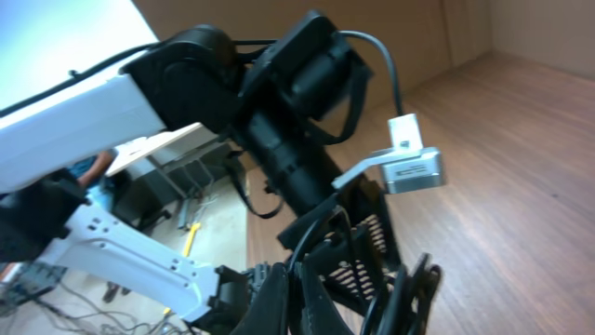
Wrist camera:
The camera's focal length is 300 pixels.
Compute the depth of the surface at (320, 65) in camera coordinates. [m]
roughly 0.220 m
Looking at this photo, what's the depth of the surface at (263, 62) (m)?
roughly 0.227 m
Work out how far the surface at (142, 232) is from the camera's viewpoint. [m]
roughly 2.746 m
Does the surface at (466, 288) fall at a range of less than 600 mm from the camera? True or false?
true
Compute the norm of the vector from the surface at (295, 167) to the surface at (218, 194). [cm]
roughly 250.5 cm
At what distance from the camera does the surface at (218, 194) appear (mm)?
roughly 2640 mm
